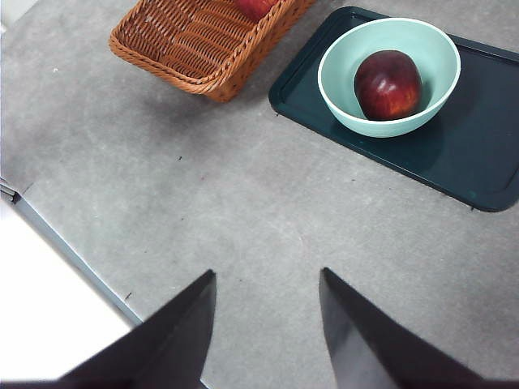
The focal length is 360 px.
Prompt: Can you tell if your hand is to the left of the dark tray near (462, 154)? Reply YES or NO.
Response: YES

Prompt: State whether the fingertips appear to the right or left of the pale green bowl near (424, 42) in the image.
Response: left

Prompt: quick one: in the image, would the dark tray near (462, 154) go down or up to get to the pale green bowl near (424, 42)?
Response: up

